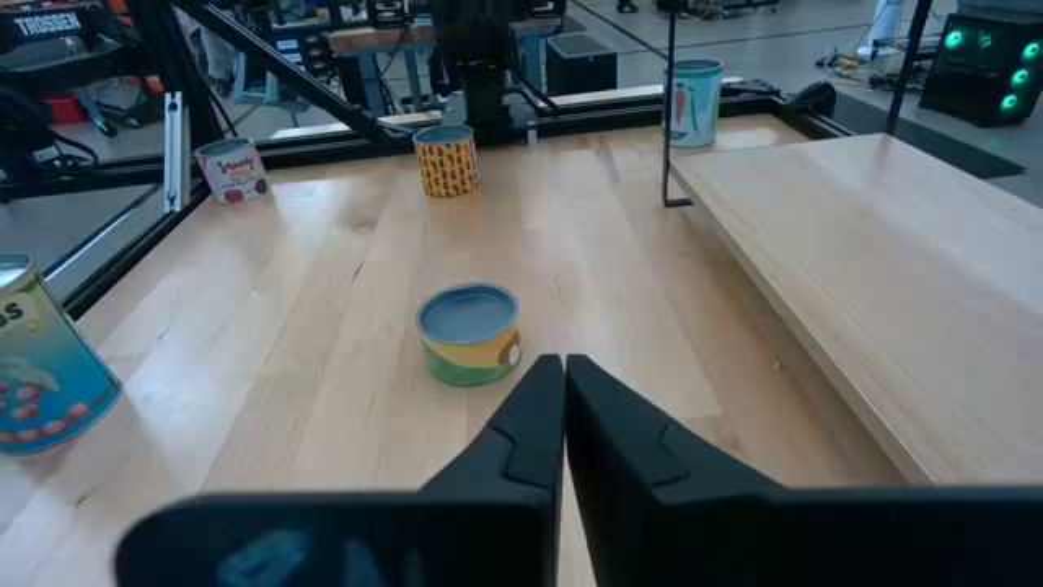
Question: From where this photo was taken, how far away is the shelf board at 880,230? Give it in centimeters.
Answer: about 33.5 centimeters

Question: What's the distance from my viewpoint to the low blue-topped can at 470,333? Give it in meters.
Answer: about 0.328 meters

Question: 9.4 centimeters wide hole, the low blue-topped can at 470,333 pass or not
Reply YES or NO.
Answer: YES

